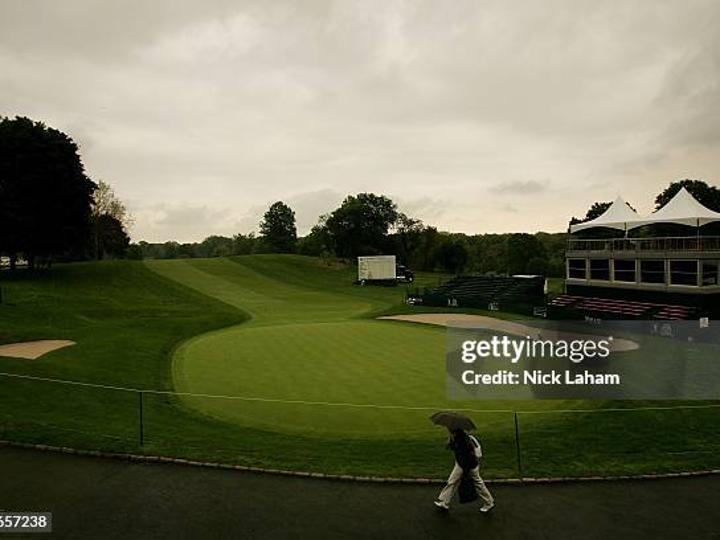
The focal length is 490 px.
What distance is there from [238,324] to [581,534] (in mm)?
36464

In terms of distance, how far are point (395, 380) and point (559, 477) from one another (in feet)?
34.0

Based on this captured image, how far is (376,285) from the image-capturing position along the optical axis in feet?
260

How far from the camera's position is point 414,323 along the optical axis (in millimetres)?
41291

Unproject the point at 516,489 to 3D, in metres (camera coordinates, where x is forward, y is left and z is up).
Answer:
(11.38, -3.69, -5.15)

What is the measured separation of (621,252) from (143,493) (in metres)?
44.9

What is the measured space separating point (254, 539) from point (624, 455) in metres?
10.0

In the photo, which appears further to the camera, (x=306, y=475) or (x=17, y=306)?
(x=17, y=306)

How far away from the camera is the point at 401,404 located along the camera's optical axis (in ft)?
60.7

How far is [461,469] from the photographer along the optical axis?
10209 mm

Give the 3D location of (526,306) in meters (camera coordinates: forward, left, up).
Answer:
(45.52, -15.62, -3.44)

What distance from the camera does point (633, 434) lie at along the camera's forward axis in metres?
14.9

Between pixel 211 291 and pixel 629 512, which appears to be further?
pixel 211 291

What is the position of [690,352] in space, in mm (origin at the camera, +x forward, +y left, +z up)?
(27687, -19052, -4783)

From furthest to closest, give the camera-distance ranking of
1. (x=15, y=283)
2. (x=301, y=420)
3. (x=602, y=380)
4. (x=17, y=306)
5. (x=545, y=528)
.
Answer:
(x=15, y=283), (x=17, y=306), (x=602, y=380), (x=301, y=420), (x=545, y=528)

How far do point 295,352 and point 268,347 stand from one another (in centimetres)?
255

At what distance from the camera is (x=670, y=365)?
2426 cm

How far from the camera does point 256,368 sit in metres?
24.0

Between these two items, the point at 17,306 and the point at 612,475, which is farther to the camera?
the point at 17,306

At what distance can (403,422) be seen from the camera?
1640 cm

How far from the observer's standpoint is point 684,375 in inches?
881

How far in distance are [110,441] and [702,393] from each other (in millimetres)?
21645

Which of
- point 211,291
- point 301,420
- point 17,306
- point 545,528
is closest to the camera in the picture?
point 545,528
